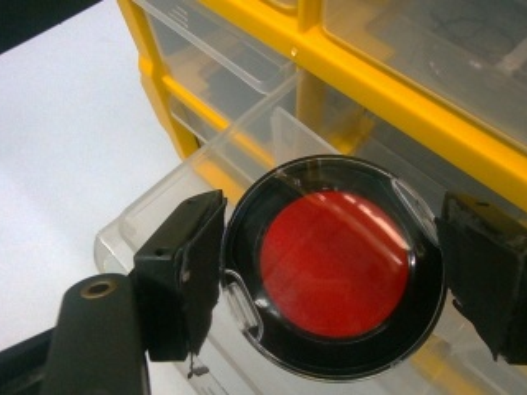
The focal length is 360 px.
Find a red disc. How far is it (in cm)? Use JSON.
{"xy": [333, 252], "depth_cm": 8.5}
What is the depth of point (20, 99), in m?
0.39
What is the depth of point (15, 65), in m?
0.41
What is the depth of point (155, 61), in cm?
23.1
